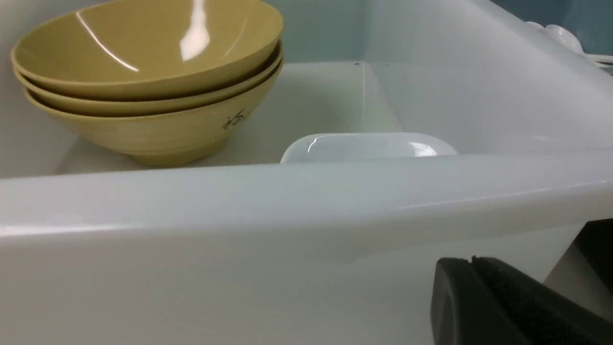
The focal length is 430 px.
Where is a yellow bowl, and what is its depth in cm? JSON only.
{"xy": [126, 49], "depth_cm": 41.8}
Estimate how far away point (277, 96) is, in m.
0.524
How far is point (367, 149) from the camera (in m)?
0.304
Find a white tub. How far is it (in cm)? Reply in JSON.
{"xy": [245, 253], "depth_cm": 13.9}
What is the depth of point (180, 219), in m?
0.129
